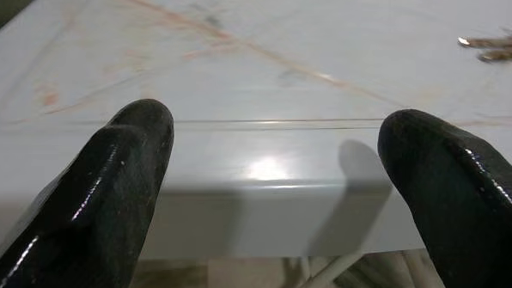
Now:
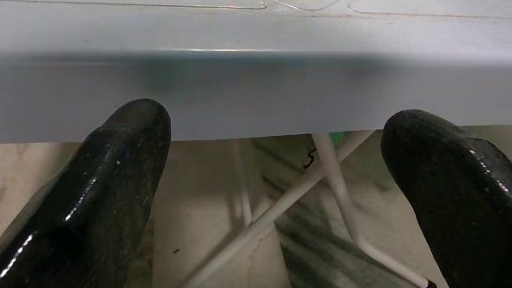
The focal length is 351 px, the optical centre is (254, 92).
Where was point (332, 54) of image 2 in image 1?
hidden
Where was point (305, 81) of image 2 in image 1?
hidden
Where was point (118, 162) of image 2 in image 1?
on the gripper
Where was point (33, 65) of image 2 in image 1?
[190, 201]
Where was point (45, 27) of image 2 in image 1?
[194, 155]
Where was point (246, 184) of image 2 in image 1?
hidden
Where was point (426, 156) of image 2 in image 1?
on the gripper
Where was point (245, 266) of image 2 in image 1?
out of view
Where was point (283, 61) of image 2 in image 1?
hidden
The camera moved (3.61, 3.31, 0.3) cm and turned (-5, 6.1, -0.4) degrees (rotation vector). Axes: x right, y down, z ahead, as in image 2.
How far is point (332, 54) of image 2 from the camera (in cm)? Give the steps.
In image 1: hidden, so can't triangulate
Depth ≈ 12.7 cm
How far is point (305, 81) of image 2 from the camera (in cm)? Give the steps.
In image 1: hidden, so can't triangulate
Depth ≈ 12.8 cm
